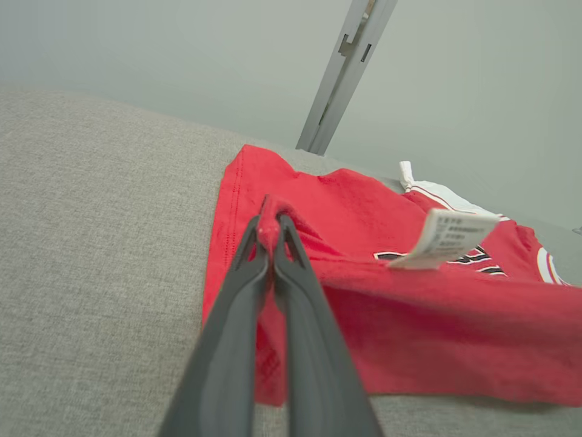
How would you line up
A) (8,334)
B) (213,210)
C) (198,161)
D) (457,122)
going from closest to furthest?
(8,334) → (213,210) → (198,161) → (457,122)

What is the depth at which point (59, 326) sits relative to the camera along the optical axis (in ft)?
0.46

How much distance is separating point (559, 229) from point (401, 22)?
19.05 inches

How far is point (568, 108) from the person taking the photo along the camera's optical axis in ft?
2.44

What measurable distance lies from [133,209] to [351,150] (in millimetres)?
628

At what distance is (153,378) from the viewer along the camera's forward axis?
0.14m

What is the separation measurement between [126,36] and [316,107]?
42.2 centimetres

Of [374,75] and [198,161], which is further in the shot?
[374,75]

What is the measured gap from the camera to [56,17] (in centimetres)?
48.6

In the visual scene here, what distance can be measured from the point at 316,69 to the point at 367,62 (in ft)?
0.35

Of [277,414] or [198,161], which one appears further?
[198,161]

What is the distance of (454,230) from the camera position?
0.342 ft

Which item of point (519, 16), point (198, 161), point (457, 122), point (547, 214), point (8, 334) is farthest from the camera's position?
point (547, 214)

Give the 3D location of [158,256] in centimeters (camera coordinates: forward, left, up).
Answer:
(19.1, 8.9, -2.5)

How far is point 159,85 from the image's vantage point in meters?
0.60

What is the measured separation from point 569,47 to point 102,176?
93.9 cm

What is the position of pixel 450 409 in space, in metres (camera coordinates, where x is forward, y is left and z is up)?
(0.188, -0.098, -0.117)

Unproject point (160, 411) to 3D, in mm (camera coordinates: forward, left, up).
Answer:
(134, 61, -91)

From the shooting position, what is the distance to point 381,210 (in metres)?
0.31

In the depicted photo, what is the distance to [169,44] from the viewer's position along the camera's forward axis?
0.55 metres

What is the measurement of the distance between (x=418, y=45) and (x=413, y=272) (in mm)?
655

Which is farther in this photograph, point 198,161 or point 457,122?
point 457,122

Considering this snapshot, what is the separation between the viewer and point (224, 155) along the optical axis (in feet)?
1.05
